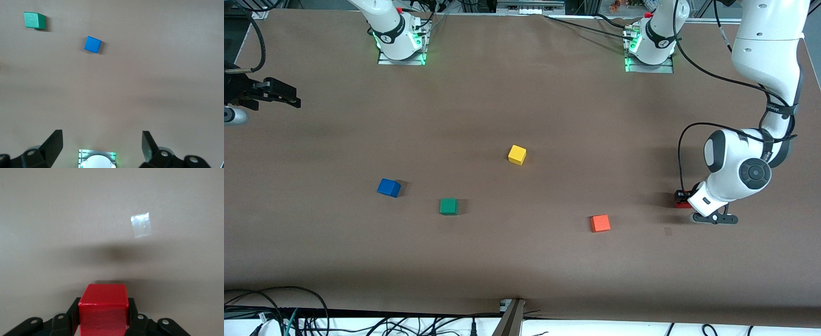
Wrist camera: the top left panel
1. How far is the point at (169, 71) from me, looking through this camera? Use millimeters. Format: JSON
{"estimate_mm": 575}
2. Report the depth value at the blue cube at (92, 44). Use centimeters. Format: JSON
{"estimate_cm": 49}
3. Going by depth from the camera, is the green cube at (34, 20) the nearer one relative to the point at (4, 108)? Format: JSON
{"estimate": true}
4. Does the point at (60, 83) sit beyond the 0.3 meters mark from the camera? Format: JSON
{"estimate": true}
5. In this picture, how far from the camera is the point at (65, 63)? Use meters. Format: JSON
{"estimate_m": 0.57}
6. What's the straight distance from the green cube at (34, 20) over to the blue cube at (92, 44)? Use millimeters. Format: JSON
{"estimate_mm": 218}
